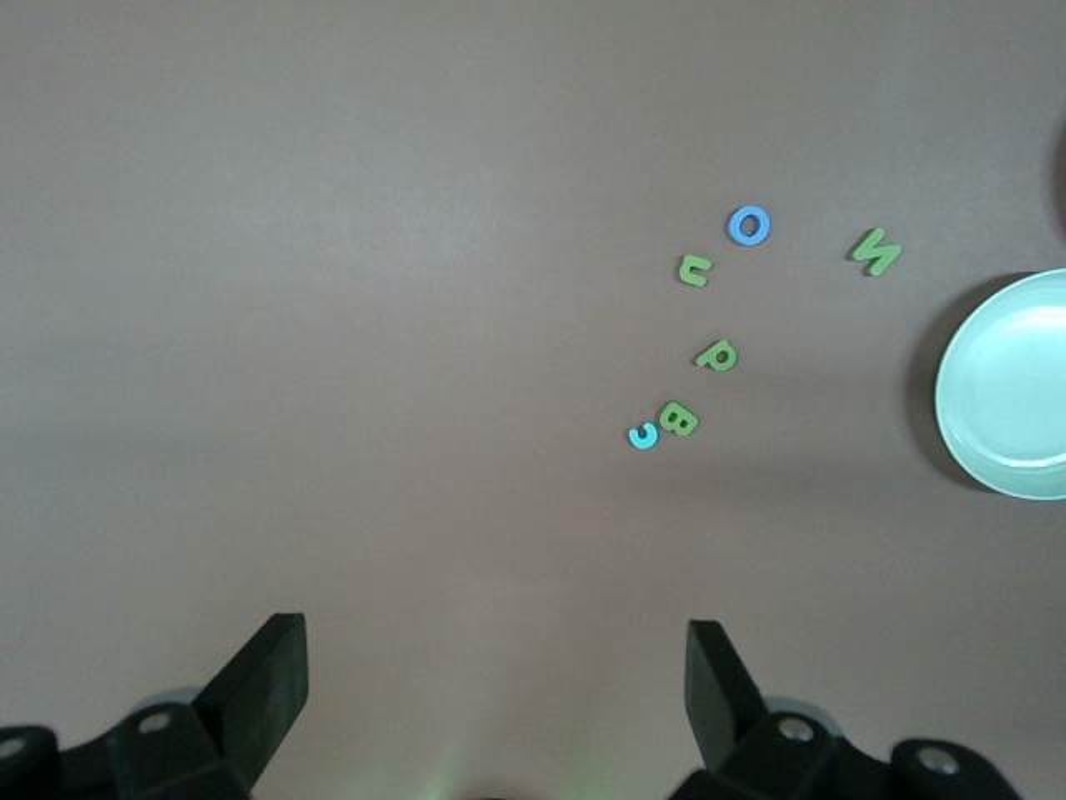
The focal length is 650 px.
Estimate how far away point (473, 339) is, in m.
0.593
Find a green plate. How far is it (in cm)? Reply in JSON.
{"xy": [1001, 382], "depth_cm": 56.4}
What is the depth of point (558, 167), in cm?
56.0
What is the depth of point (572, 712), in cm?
66.1
